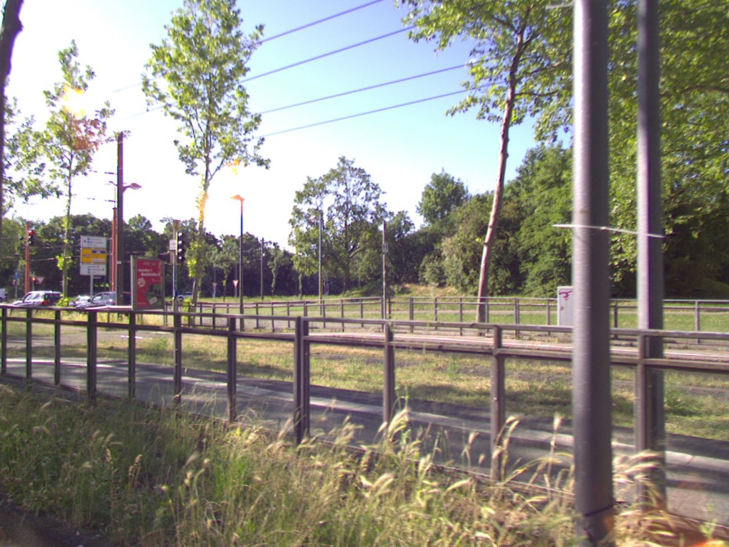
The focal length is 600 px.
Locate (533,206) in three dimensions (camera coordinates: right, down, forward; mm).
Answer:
(11677, -4540, 43741)

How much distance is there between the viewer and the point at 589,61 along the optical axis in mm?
2321

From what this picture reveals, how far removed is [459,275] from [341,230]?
36.5 feet

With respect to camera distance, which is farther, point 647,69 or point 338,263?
point 338,263

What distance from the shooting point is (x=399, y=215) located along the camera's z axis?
48.8 m

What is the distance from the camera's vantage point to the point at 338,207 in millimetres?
52558

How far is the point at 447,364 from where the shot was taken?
1177 centimetres

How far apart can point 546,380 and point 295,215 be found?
138 feet

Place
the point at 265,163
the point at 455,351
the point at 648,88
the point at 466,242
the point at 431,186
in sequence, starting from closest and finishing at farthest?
the point at 648,88 < the point at 455,351 < the point at 265,163 < the point at 466,242 < the point at 431,186

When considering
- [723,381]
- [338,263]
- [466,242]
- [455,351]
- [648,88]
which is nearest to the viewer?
[648,88]

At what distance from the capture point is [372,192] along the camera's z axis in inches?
2024

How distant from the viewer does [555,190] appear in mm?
36992

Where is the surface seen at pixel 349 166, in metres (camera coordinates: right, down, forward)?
(-1.42, -8.87, 51.74)

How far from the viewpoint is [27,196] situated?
3360 centimetres

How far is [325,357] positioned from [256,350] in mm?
1983

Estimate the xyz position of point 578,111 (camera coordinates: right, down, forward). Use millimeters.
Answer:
(795, -592, 2372)

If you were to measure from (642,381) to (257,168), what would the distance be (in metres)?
17.3

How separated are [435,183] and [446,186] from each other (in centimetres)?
118

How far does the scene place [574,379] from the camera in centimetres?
1011

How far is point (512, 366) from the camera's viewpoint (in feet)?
38.2

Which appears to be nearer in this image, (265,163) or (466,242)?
(265,163)

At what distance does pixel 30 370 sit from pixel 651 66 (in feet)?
28.0

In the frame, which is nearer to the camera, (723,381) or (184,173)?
(723,381)
